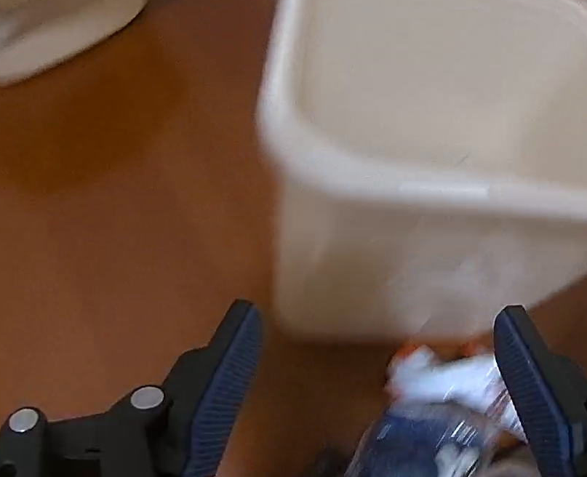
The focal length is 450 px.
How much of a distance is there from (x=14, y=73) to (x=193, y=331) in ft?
1.225

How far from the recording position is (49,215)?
349mm

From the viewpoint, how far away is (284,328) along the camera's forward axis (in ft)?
1.094

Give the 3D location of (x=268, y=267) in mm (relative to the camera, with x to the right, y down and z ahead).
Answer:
(-20, 23, 352)

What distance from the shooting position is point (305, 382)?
320mm

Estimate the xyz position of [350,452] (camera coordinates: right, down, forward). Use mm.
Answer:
(36, 158, 297)

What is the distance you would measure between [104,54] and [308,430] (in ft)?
1.435

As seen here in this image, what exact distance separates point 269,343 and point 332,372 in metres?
0.052

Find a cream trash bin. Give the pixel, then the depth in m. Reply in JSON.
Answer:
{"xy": [467, 131], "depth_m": 0.376}

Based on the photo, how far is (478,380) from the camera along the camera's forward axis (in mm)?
284

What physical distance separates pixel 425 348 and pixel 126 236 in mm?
256

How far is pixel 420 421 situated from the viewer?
0.916 ft

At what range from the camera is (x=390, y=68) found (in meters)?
0.321

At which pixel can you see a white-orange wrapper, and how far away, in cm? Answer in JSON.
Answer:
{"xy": [444, 369], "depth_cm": 29.9}

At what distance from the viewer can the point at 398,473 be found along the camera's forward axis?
0.874 ft

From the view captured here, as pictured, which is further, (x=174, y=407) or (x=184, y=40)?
(x=184, y=40)

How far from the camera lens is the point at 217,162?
0.394 metres

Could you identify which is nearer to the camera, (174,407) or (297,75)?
(174,407)

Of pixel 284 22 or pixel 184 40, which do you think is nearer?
pixel 284 22
